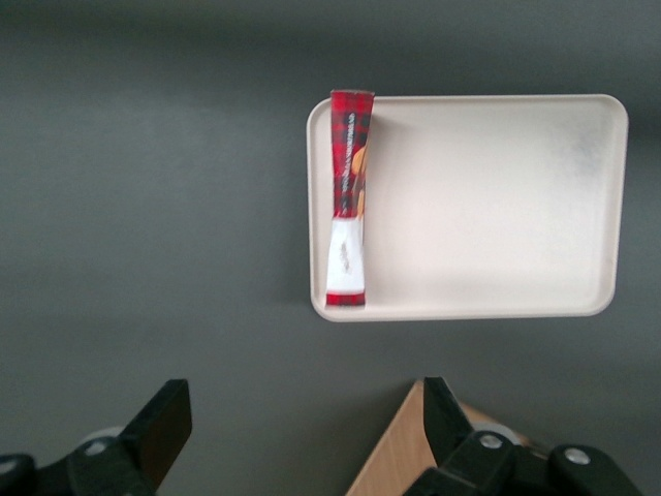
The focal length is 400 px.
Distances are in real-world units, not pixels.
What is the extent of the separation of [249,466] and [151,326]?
0.229 metres

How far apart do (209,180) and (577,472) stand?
46.5 centimetres

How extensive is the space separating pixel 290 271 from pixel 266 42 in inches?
10.63

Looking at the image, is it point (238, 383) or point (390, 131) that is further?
point (238, 383)

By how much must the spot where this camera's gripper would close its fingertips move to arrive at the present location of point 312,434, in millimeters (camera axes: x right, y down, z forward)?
(-16, 188, 366)

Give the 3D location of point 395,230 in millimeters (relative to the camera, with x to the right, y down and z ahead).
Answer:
(76, -28, 493)

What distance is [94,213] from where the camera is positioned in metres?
0.489

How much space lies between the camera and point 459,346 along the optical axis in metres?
0.514

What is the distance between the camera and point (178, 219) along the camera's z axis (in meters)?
0.490

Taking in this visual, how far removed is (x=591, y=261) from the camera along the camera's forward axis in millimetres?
500

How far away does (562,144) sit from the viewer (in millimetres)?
480

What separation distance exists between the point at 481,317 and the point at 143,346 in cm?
43.5

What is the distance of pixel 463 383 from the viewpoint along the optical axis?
20.52 inches

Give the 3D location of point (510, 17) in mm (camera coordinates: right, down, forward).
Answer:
(205, -273, 460)

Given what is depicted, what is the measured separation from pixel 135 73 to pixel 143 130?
6.5 centimetres

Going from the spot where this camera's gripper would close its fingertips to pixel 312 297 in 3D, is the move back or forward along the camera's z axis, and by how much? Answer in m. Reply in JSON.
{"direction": "forward", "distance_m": 0.338}

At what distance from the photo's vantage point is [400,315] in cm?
50.8

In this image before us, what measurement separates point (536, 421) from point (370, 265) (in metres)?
0.308

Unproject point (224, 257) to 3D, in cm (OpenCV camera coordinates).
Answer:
(-13.5, 0.5, 49.7)

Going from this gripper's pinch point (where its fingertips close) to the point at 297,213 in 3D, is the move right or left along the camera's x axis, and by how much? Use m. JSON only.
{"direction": "left", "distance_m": 0.031}

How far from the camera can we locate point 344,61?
466 millimetres

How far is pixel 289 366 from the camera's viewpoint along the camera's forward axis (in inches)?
20.34

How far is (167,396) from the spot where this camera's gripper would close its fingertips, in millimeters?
53

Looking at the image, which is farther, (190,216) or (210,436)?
(210,436)

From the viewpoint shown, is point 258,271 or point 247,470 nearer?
point 258,271
